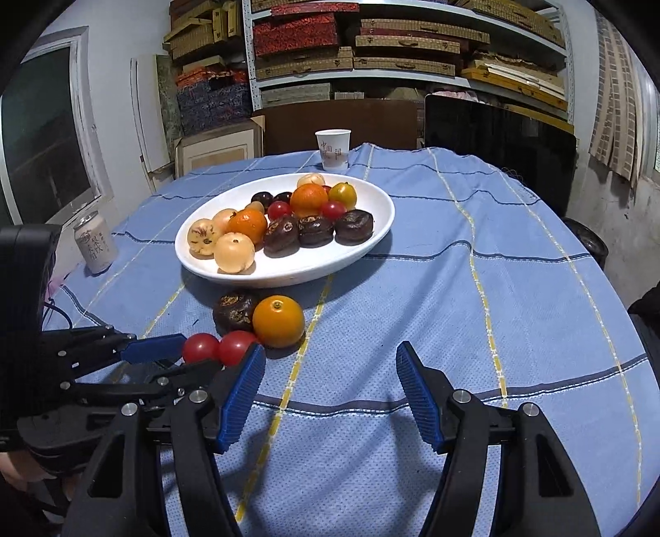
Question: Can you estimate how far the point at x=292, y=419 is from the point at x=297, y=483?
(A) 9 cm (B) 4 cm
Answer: B

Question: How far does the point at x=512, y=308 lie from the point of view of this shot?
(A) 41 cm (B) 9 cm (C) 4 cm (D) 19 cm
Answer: D

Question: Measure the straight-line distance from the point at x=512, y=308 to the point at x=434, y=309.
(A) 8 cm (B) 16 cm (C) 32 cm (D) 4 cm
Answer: A

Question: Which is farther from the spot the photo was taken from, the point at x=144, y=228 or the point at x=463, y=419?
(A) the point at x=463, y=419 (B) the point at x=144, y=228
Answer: B

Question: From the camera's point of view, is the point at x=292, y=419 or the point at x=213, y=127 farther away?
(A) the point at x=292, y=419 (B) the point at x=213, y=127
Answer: B

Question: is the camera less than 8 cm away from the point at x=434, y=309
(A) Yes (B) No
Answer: B

